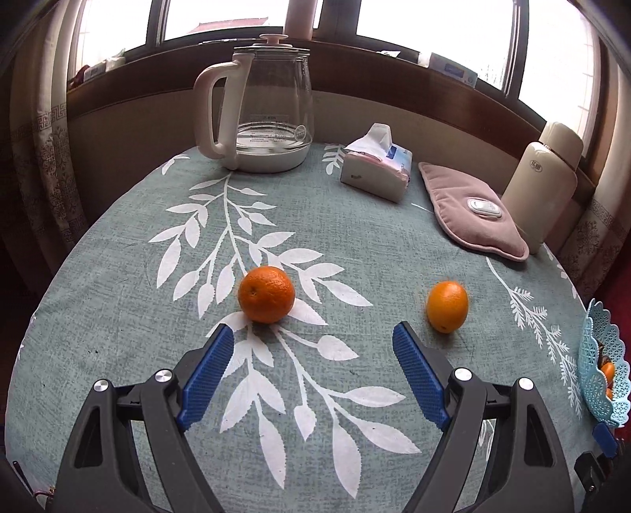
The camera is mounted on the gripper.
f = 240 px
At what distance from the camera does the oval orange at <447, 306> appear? About 16.6 centimeters
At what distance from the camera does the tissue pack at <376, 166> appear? About 29.9 centimeters
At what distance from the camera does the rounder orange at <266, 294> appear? About 15.1 centimeters
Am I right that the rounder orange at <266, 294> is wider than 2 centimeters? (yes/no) Yes
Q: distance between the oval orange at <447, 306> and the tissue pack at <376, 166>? About 21.0 centimeters
